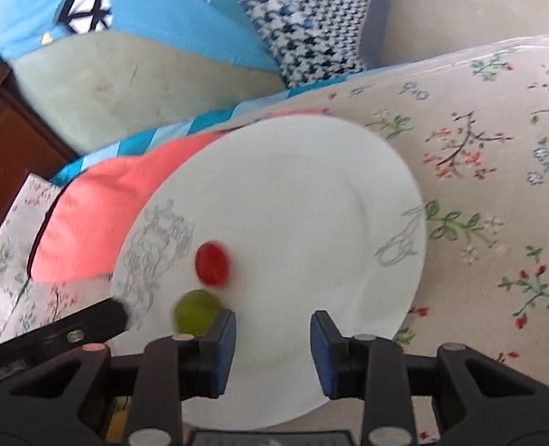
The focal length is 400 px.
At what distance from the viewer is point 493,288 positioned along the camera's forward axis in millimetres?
173

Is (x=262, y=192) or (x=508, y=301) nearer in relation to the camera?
(x=508, y=301)

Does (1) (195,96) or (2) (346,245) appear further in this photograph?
(1) (195,96)

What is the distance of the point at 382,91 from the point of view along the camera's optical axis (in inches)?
11.43

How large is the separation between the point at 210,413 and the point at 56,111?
1.454 ft

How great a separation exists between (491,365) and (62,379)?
0.306 ft

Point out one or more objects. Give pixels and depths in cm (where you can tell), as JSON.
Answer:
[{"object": "tomato", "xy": [212, 261], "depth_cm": 23.9}, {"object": "round green lime", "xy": [196, 309]}, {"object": "floral-print cushion", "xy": [521, 195], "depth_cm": 19.2}]

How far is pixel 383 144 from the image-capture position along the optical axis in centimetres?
23.0

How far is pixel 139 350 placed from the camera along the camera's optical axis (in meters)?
0.230

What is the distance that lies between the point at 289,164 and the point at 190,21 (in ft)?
0.546

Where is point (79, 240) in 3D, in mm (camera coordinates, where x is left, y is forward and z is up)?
(167, 323, -15)

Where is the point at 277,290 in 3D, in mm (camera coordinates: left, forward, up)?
(-2, 224, -37)

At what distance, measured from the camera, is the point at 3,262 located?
1.261ft

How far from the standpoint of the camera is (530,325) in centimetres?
15.5

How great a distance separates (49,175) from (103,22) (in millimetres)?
246

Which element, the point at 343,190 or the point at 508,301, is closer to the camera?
the point at 508,301

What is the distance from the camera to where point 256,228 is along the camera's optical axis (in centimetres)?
25.5

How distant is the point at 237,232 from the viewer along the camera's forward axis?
26.0cm
